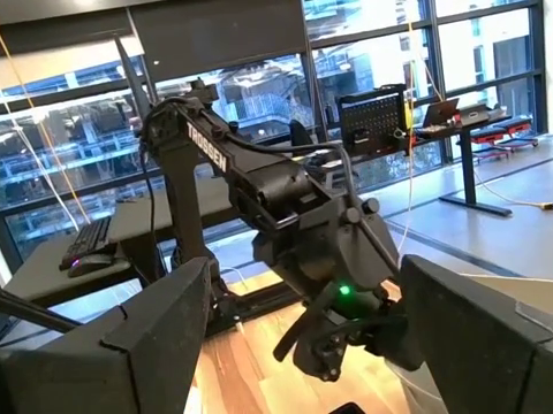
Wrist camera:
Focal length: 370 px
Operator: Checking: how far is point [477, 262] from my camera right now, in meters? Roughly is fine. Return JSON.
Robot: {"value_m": 2.53}
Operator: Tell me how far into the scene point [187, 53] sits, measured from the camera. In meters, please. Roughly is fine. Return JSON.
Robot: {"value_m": 3.39}
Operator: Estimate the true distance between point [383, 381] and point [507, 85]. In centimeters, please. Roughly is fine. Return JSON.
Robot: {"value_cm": 536}
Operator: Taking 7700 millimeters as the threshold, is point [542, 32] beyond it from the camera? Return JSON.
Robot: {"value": false}
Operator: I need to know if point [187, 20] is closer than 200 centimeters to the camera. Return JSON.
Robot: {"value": false}
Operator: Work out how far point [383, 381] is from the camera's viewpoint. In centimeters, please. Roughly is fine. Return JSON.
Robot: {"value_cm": 52}
